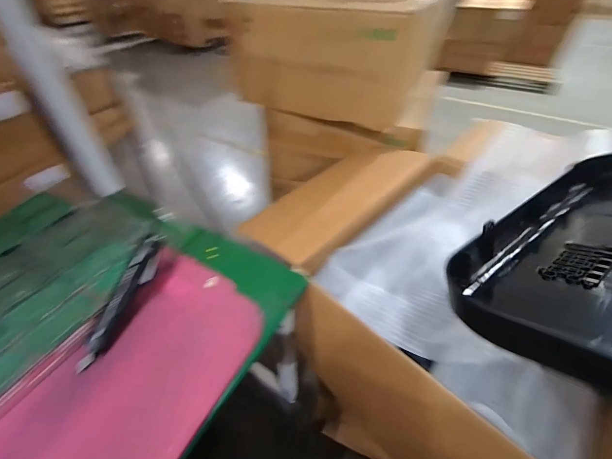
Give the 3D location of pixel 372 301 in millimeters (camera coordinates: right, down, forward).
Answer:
(132, 145, 593)

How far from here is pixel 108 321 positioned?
17.62 inches

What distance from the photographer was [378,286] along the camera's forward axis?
0.611m

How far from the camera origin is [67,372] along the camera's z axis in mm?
419

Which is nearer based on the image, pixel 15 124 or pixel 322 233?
pixel 322 233

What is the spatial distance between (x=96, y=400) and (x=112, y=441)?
2.51 inches

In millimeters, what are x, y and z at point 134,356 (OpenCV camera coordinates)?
(-262, 195, 436)

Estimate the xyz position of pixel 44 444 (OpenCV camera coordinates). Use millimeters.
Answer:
(-338, 277, 362)

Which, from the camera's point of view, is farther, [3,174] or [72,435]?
[3,174]

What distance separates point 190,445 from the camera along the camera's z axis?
36.4cm

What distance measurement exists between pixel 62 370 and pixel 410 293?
0.594 meters

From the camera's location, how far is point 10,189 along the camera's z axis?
3.410 ft

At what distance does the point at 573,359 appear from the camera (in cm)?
24.1

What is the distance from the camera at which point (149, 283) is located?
0.492m

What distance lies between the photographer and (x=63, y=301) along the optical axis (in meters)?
0.491

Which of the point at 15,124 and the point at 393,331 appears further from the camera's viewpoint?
the point at 15,124

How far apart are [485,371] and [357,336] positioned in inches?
7.79

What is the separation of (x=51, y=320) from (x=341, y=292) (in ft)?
1.677

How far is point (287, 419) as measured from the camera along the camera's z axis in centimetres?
89.5

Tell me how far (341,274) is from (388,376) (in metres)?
0.219

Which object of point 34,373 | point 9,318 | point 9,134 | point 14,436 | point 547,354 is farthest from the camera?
point 9,134

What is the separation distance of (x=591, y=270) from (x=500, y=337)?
0.109 metres

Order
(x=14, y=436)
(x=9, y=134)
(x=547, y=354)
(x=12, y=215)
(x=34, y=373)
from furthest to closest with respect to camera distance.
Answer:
1. (x=9, y=134)
2. (x=12, y=215)
3. (x=34, y=373)
4. (x=14, y=436)
5. (x=547, y=354)
